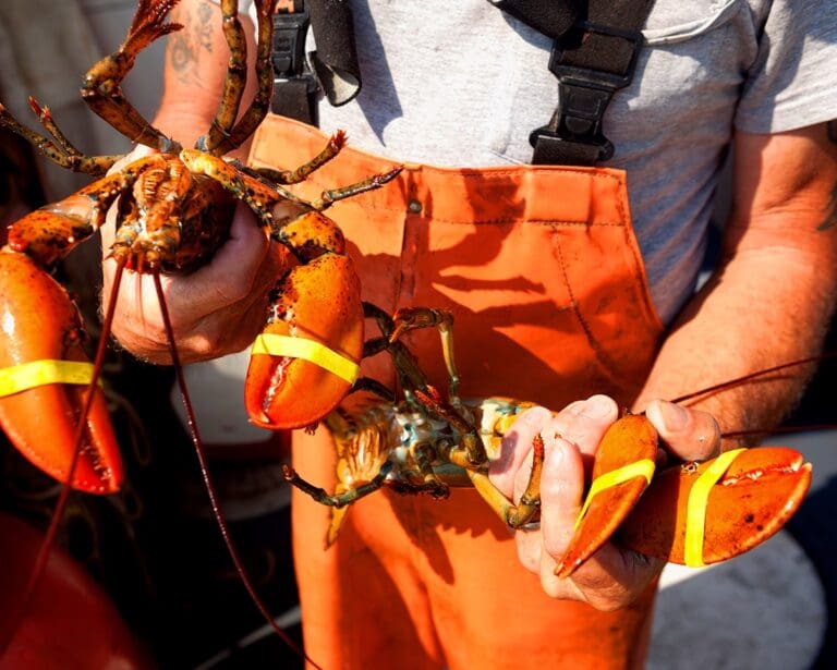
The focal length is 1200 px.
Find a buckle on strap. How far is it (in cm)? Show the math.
Location: (586, 88)
Opposite edges: (567, 151), (608, 26)
Apparent size = √((608 - 567)² + (151 - 26)²) = 132 px
Physical size ≈ 9.9 cm
Depth = focal length × physical size / apparent size = 1200 × 9.9 / 132 = 90.0 cm
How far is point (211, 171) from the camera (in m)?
0.823
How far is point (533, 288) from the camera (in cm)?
97.6
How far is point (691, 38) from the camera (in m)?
0.903
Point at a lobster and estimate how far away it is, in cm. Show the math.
Location: (616, 487)
Opposite edges: (328, 422), (790, 513)
Apparent size = √((790 - 328)² + (513 - 422)²) = 471 px
Physical size ≈ 31.4 cm
Depth = focal length × physical size / apparent size = 1200 × 31.4 / 471 = 80.0 cm
